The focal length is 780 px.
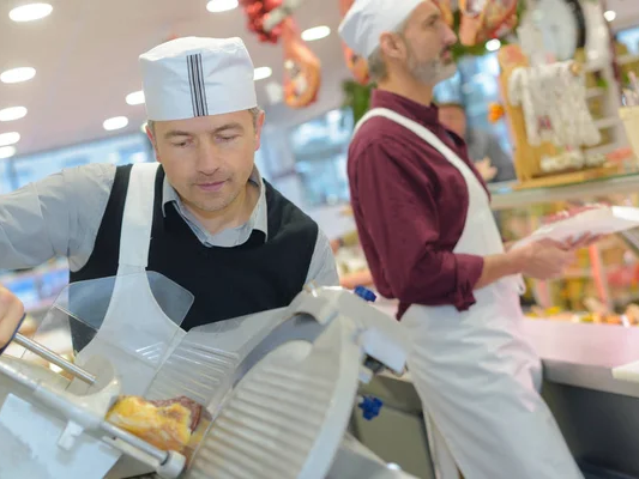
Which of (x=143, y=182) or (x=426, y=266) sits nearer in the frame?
(x=143, y=182)

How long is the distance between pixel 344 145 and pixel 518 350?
7231mm

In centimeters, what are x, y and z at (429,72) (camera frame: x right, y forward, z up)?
(29, 203, 44)

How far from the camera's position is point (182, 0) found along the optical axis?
435cm

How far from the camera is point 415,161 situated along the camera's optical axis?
1870 mm

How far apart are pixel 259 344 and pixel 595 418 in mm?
1407

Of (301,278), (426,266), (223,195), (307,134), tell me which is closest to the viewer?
(223,195)

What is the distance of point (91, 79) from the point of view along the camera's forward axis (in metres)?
5.62

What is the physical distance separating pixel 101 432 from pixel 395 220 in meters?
1.14

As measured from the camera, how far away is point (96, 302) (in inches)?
37.2

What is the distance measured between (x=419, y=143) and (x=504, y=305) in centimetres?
45

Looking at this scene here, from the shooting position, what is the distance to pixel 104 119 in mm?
7379

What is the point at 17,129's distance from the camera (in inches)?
276

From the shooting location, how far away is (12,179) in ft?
28.6

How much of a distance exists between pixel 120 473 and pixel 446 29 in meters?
1.54

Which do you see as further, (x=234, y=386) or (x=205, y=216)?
(x=205, y=216)

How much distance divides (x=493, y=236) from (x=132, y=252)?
996 millimetres

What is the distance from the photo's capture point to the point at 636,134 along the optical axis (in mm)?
1929

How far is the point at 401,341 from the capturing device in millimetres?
762

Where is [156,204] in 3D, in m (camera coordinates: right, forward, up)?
(-0.28, 1.35, 0.06)

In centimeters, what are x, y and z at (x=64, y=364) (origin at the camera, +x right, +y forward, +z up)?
(-29, 87, -14)

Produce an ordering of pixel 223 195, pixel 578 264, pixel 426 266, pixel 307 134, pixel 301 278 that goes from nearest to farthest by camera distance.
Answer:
pixel 223 195 < pixel 301 278 < pixel 426 266 < pixel 578 264 < pixel 307 134

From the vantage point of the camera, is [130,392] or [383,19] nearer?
[130,392]
